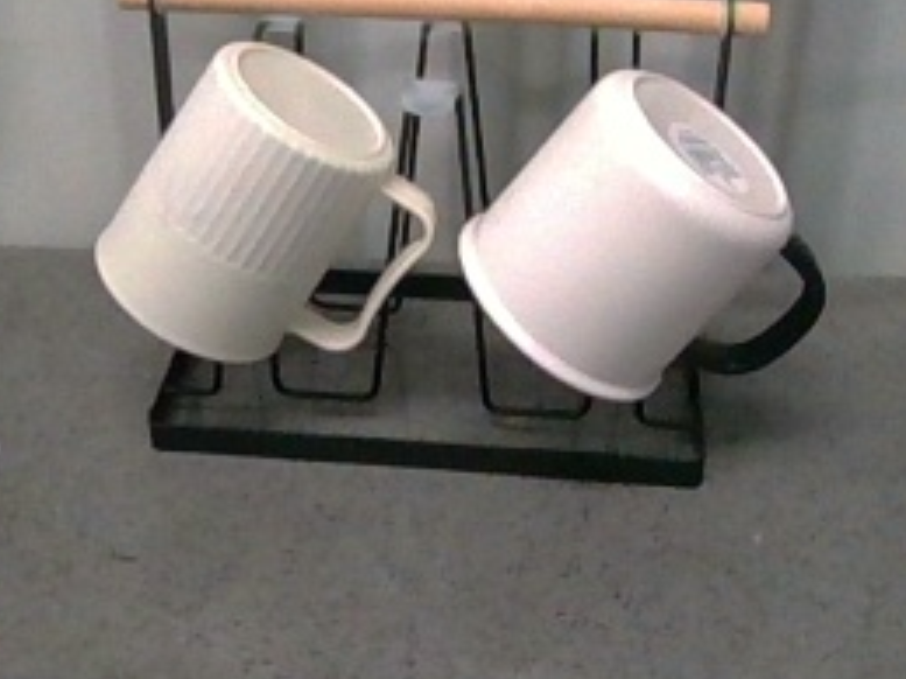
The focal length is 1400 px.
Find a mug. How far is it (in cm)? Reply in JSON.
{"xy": [648, 208], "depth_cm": 46.5}
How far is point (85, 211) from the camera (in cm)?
70.9
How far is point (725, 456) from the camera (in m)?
0.569
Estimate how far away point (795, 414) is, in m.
0.597
